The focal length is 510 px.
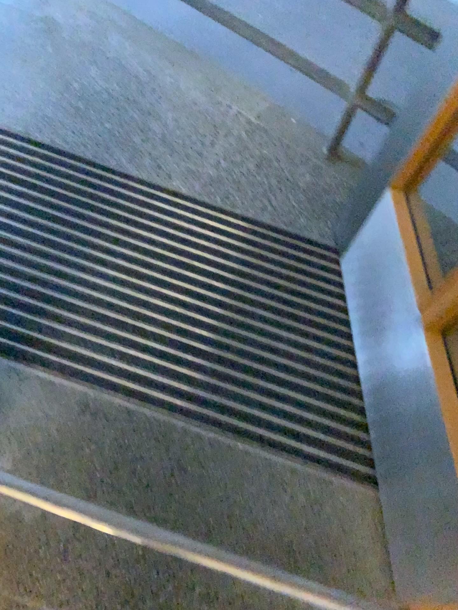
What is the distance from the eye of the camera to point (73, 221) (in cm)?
139

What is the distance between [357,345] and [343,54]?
3.00m

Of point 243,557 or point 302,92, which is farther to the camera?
point 302,92

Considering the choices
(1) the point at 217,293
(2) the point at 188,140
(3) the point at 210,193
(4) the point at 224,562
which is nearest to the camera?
(4) the point at 224,562

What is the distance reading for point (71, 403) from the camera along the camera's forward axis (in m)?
1.14

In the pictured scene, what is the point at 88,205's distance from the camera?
1.43 m

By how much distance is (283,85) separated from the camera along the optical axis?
10.9 ft

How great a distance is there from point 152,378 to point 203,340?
16 cm

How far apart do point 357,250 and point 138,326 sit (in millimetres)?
627

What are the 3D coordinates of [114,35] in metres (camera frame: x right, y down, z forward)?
(-0.41, -0.95, 1.83)

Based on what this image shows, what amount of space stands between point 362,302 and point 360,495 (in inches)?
18.6

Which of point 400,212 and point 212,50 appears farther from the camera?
point 212,50

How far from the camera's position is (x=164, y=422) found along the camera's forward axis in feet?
3.79

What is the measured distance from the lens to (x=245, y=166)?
161cm

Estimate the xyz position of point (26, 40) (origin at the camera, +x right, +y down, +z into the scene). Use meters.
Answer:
(-0.69, -0.88, 1.74)

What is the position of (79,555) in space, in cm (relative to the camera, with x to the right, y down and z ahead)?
(-29, 50, 100)

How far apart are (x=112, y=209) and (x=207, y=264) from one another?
0.32m

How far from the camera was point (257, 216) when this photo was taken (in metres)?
1.51

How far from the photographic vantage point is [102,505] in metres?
1.05

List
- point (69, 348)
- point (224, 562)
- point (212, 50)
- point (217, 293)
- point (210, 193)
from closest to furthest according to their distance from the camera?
point (224, 562), point (69, 348), point (217, 293), point (210, 193), point (212, 50)

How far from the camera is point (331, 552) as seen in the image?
3.55 feet

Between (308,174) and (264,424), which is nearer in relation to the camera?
(264,424)

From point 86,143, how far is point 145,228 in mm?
362
